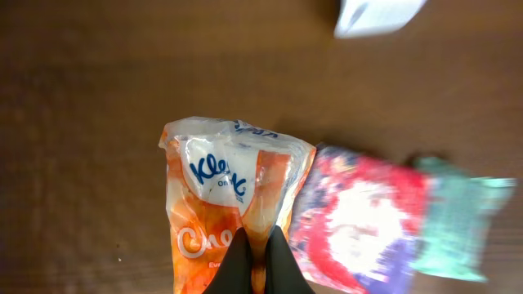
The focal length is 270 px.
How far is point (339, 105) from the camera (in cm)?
31.7
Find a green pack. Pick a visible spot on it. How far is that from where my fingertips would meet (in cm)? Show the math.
Where the fingertips would meet: at (259, 241), depth ≈ 9.5 cm
Green pack: at (469, 198), depth ≈ 27.3 cm
Forward = object depth − fingertip depth = 27.3 − 9.5 = 17.8 cm
Right of the fingertips ≈ 21.7 cm
Down from the fingertips ≈ 2.0 cm
Total distance = √(forward² + right² + down²) = √(17.8² + 21.7² + 2.0²) = 28.1 cm
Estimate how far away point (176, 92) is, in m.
0.322
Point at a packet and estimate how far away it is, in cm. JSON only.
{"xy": [358, 213], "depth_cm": 25.0}
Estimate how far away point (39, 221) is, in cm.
31.2
